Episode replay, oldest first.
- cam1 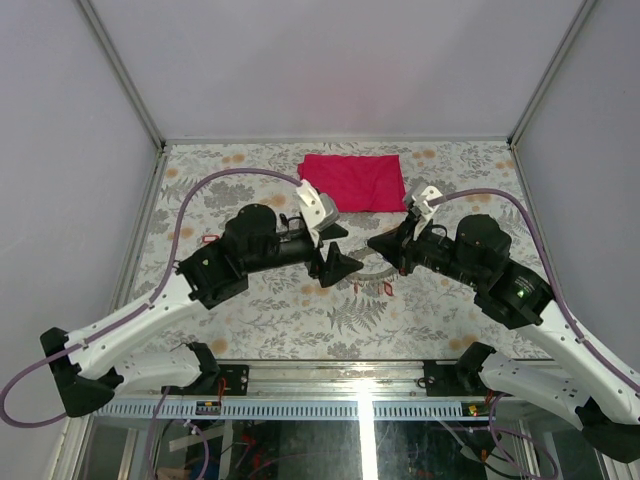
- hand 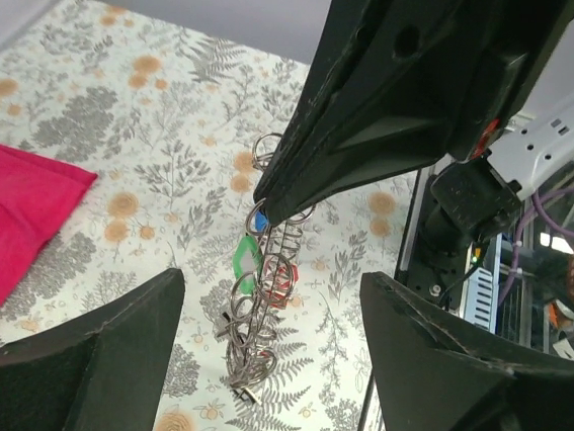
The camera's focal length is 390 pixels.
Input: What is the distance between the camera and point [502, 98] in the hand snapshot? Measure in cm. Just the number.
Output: 14.0
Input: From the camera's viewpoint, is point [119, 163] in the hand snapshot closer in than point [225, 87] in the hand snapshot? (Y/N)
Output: Y.
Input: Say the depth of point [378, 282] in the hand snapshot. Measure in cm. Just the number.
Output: 13.1
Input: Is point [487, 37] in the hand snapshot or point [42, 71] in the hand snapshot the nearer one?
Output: point [487, 37] in the hand snapshot
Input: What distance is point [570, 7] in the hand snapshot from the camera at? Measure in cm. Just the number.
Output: 11.7
